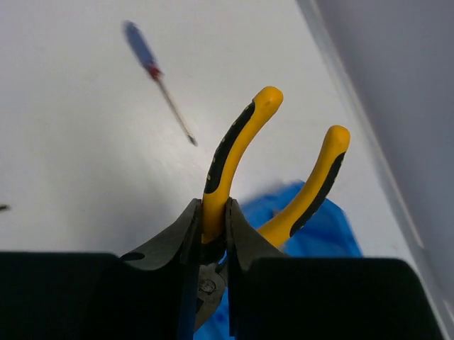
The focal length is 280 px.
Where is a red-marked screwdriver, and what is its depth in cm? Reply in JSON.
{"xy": [142, 51], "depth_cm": 35.6}
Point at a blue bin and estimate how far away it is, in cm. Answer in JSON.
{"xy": [327, 236], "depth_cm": 33.4}
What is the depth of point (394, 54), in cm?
36.0
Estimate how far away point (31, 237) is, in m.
0.319
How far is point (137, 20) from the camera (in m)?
0.359
